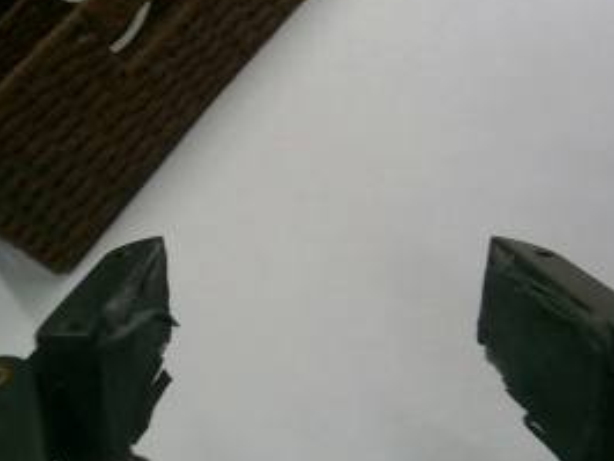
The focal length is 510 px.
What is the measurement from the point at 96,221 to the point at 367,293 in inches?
9.43

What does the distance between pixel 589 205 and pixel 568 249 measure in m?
0.022

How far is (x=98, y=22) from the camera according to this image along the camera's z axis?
0.340m

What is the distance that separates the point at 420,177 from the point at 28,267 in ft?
1.090

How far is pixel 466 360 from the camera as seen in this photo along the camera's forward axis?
0.190m

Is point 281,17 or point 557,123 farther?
point 281,17

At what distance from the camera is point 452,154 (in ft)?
0.838

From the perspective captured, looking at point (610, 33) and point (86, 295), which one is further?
point (610, 33)

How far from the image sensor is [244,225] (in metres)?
0.305

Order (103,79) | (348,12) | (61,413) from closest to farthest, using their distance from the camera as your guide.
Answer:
1. (61,413)
2. (103,79)
3. (348,12)

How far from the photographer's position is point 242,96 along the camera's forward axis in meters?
0.402

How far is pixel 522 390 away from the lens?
87 millimetres

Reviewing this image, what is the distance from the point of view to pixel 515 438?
166 mm

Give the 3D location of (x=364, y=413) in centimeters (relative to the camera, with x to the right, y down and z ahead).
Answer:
(2.2, 7.2, 19.7)

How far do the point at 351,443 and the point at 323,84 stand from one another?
24.4cm

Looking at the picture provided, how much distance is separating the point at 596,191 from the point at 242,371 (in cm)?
17.2

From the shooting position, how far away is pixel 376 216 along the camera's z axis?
0.256 meters

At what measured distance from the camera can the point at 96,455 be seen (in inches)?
2.83

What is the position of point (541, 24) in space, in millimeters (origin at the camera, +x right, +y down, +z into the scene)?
(125, -111, 279)

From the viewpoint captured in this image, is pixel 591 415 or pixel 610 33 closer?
pixel 591 415

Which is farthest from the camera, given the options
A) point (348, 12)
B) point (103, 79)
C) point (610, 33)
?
point (348, 12)

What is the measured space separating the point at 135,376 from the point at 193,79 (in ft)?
1.171

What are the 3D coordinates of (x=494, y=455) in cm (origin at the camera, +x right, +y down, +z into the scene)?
(6.1, 7.4, 16.6)
